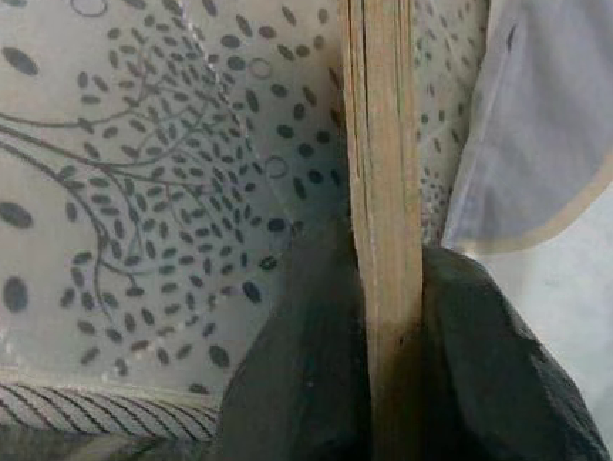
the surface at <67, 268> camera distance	14.0 cm.
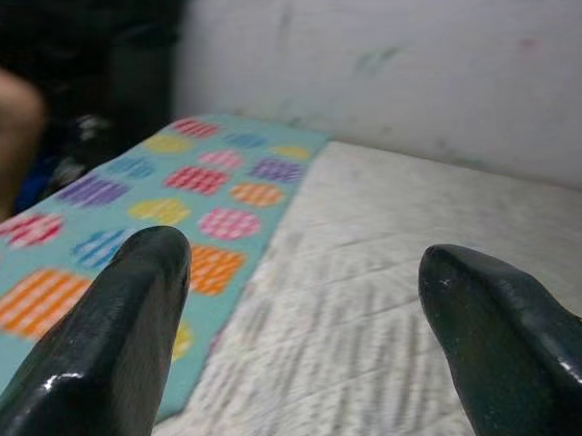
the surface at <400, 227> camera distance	97.1 cm.
